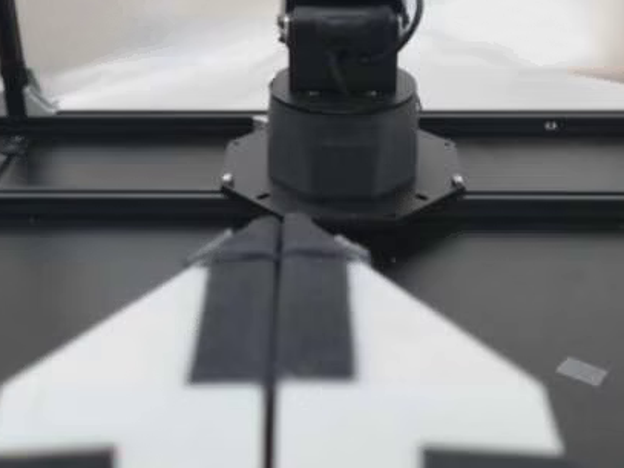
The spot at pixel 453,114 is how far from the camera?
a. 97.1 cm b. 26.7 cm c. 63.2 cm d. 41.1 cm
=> a
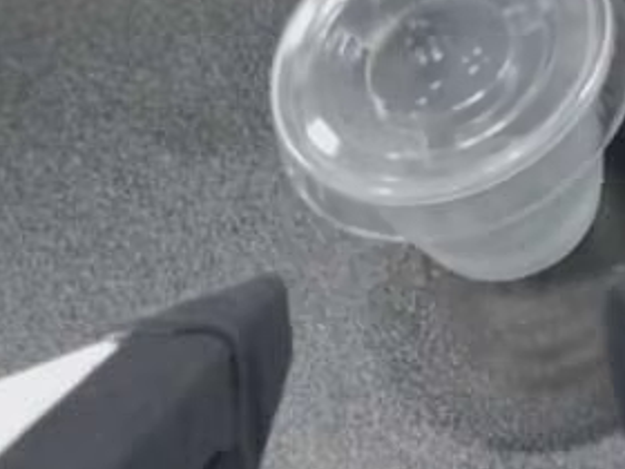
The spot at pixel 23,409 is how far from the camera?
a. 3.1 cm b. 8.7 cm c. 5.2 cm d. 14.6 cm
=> b
